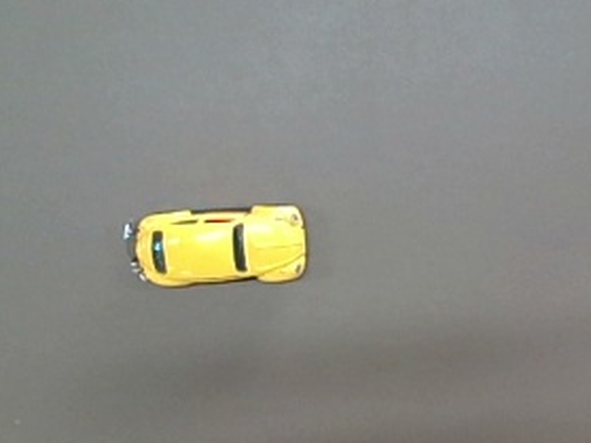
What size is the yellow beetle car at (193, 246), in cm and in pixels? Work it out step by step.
Real size ≈ 11.2 cm
Opposite edges: (128, 249), (306, 242)
Size in the image = sqrt((306 - 128)^2 + (249 - 242)^2) = 178 px
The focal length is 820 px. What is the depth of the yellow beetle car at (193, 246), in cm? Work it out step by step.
Distance = focal length * real size / size in the image = 820 * 11.2 / 178 = 51.6 cm
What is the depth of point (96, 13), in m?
0.50
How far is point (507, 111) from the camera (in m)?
0.51
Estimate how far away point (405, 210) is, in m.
0.52
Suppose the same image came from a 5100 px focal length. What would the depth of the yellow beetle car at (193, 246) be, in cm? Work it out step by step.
Distance = focal length * real size / size in the image = 5100 * 11.2 / 178 = 320.9 cm
